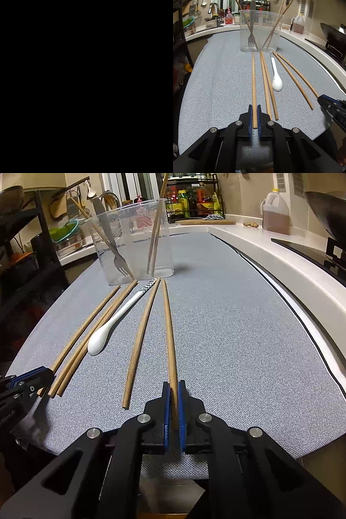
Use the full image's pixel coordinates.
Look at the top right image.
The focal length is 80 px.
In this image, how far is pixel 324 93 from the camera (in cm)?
17.4

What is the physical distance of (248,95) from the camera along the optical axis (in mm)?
148

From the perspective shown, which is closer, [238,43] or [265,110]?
[265,110]

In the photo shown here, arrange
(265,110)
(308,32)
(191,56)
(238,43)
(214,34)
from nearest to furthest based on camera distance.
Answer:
(265,110), (238,43), (214,34), (191,56), (308,32)

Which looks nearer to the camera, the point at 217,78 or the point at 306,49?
the point at 217,78

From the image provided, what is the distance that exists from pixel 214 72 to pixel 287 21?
1020mm

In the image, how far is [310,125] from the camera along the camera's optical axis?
0.115m

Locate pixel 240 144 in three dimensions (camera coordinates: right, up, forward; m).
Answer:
(-0.025, -0.080, 0.089)

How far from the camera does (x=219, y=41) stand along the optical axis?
36.8 centimetres

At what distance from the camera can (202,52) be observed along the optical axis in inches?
10.65

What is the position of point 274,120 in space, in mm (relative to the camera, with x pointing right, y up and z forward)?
(24, -53, 120)

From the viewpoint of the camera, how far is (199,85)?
14.8cm

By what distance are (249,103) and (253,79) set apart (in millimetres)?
60

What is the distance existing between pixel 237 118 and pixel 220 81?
0.306 ft

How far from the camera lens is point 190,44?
48.8 cm

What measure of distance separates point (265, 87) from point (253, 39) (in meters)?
0.190

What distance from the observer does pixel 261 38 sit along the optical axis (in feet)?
0.828

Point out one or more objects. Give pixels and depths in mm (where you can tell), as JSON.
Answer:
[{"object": "clear plastic container", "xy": [259, 30]}, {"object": "white spoon", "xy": [276, 78], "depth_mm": 171}, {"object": "fork", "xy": [251, 33], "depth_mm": 231}, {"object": "oil jug", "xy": [297, 24], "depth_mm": 605}, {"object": "wok", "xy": [337, 35]}]
